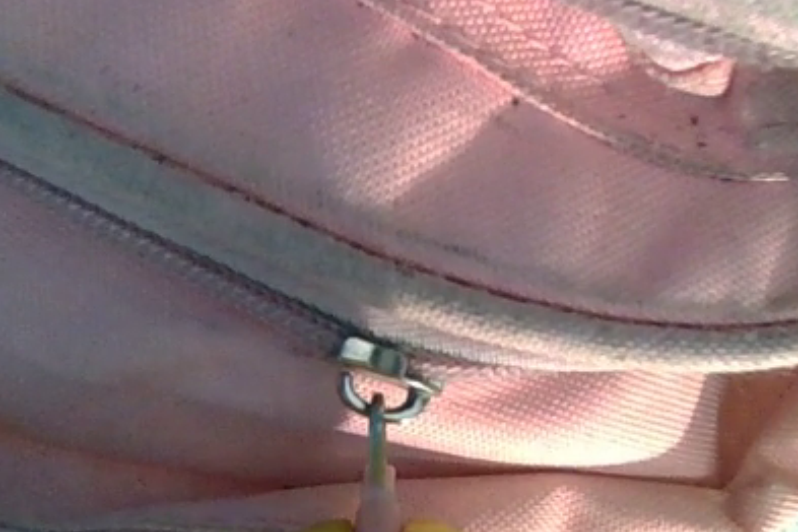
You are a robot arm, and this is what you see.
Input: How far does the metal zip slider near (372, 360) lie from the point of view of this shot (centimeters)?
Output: 9.1
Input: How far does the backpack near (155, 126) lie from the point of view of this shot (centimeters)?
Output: 8.9
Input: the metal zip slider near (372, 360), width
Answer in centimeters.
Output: 1.1
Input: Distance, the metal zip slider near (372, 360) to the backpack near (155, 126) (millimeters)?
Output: 36
